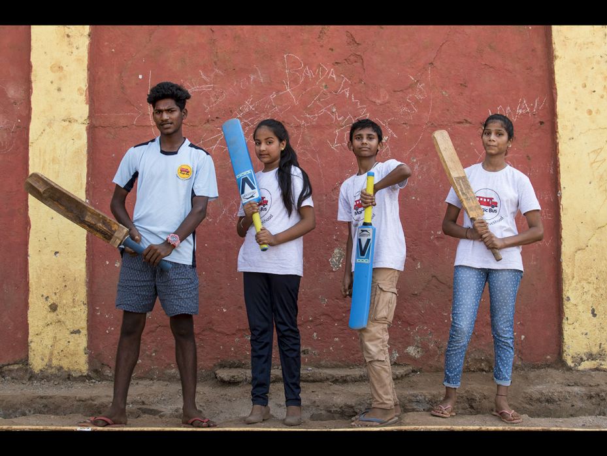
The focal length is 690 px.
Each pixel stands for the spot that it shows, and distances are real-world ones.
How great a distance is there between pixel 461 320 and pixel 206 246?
1755 millimetres

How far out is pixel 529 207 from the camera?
3720 millimetres

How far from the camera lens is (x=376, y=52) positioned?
4617mm

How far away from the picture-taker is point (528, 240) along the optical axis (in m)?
3.68

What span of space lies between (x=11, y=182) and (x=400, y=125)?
2.61 m

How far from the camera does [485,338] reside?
4.51 m

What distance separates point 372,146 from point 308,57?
1134 millimetres

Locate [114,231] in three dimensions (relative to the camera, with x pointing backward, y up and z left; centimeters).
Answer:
(-348, -2, 96)

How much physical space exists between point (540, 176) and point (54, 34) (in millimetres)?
3349

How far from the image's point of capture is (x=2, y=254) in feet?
14.8

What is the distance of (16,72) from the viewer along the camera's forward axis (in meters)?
4.60

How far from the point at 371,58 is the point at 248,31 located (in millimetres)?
850

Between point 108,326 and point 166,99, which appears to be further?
point 108,326

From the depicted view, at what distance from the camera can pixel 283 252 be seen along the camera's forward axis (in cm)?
369

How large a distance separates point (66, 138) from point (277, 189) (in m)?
1.63

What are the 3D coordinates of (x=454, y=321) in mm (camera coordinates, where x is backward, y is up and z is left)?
(-3732, -508, -821)

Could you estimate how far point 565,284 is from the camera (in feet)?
14.6

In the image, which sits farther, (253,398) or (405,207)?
(405,207)

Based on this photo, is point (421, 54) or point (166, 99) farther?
point (421, 54)

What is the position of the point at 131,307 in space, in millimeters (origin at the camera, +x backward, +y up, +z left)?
(-3579, -416, 896)

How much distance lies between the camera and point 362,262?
3598 mm
